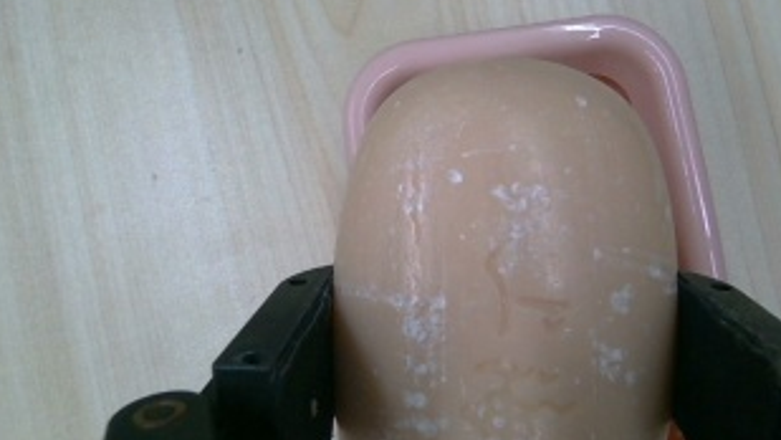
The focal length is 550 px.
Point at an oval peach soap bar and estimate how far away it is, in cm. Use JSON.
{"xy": [504, 246], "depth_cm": 6.9}
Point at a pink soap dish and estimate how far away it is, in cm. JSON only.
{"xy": [610, 46], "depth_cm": 13.5}
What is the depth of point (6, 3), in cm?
16.6
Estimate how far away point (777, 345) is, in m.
0.068
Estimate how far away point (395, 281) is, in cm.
7.2
